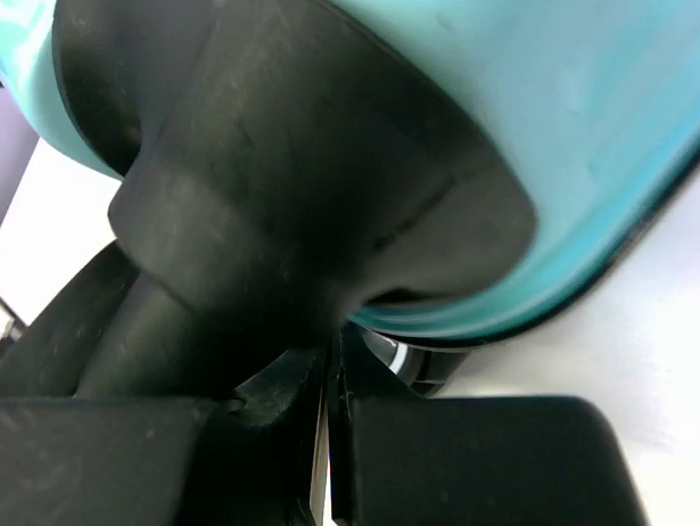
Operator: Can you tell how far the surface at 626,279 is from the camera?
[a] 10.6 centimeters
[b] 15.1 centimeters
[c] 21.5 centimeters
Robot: [c] 21.5 centimeters
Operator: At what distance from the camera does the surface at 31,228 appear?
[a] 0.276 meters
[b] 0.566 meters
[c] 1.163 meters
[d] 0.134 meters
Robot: [b] 0.566 meters
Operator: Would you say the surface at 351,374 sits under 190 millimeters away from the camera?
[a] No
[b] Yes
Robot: [b] Yes
